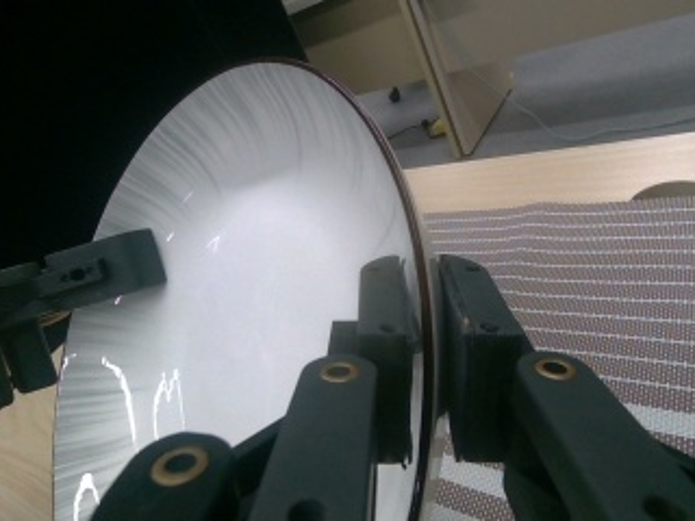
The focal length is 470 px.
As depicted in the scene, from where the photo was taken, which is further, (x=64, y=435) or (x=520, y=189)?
(x=520, y=189)

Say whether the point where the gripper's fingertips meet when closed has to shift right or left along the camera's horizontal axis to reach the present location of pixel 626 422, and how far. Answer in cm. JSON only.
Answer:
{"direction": "right", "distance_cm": 1.9}

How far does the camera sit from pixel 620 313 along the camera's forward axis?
242mm

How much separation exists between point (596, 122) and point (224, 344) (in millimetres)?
1774

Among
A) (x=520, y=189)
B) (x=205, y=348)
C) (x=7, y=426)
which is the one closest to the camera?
(x=205, y=348)

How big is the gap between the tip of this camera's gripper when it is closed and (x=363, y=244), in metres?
0.03

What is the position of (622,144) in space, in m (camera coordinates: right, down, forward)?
(0.213, -0.090, 0.352)

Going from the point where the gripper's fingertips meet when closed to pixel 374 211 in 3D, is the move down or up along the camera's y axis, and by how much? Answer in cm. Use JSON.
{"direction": "up", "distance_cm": 2.0}

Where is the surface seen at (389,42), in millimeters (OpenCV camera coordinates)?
(147, -748, 1605)

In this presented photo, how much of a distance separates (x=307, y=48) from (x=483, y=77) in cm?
68.2

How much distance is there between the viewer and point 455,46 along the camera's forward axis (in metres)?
1.53

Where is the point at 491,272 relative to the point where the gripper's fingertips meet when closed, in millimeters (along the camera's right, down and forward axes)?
(81, 1, 198)

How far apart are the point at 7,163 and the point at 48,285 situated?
87.3 cm

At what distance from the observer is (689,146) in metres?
0.32

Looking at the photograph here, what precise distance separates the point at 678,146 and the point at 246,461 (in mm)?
375

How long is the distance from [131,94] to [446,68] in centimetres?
103.5

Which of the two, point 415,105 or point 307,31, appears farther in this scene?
point 415,105

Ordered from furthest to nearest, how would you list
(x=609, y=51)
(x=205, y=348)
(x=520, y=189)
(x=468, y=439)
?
1. (x=609, y=51)
2. (x=520, y=189)
3. (x=205, y=348)
4. (x=468, y=439)

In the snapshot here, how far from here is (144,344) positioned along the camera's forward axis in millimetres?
201

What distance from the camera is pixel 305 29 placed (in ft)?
5.68

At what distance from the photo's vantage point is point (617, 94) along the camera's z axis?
5.544 ft

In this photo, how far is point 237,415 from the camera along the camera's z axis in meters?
0.18

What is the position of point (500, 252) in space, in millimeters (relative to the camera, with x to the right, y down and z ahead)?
(106, -5, 321)

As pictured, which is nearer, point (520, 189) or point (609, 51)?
point (520, 189)

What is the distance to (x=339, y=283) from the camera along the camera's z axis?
0.15m

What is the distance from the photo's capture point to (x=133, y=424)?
7.60 inches
